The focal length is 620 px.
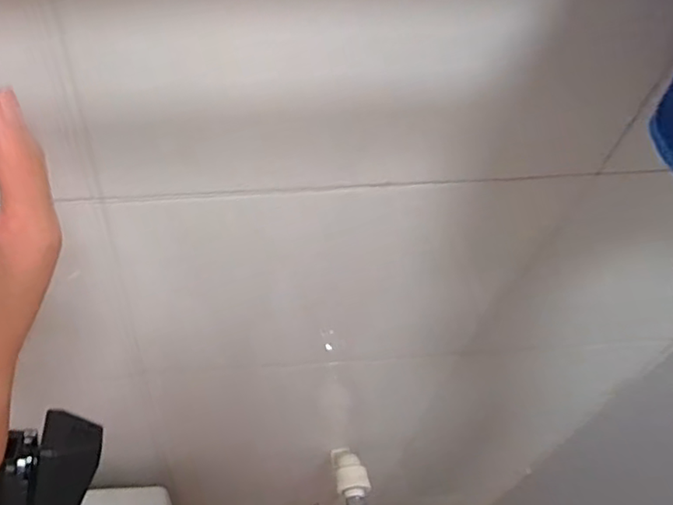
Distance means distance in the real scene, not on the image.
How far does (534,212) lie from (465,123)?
18.0cm

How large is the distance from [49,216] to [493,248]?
0.444 metres

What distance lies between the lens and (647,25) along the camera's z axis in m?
0.365

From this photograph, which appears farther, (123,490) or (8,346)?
(123,490)

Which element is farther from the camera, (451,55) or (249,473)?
(249,473)

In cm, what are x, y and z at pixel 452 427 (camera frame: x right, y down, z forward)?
(16.4, 26.0, 94.9)

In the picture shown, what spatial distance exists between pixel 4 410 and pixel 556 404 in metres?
0.736

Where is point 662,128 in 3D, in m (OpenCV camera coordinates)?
(0.129, -0.050, 0.279)

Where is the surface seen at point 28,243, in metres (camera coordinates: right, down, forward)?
(-0.120, -0.004, 0.223)

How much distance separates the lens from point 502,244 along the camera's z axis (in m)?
0.590

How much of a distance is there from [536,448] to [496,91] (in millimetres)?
683

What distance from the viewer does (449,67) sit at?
38.4cm

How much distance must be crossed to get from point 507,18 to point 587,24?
0.042 meters

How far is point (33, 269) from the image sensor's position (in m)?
0.225

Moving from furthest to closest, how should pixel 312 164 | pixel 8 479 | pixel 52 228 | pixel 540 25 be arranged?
pixel 312 164 > pixel 540 25 > pixel 8 479 > pixel 52 228

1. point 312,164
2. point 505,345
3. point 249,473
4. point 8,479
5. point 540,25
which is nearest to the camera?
point 8,479

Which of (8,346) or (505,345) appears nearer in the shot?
(8,346)

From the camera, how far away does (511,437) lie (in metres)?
0.936

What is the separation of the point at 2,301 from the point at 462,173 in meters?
0.297

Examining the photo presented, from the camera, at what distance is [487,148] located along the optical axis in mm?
416

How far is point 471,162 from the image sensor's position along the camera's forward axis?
1.366 feet

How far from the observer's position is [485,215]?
1.908ft

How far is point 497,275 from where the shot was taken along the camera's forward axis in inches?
24.03
